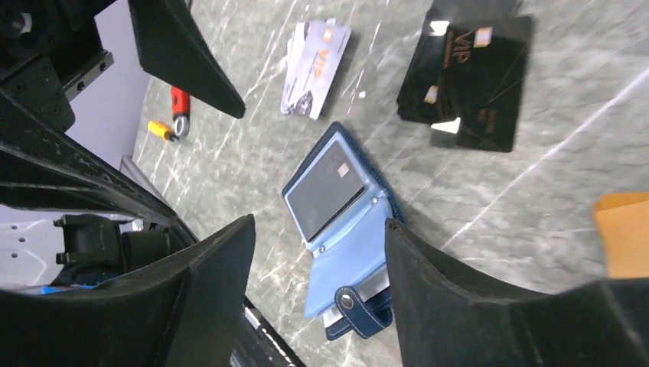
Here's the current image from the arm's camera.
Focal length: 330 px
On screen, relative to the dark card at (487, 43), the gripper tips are lower.
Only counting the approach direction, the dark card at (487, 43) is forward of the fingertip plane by 128 mm.
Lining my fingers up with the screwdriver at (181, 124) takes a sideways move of 222 mm left.
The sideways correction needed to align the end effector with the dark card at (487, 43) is 109 mm right.
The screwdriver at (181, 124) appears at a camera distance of 504 mm.
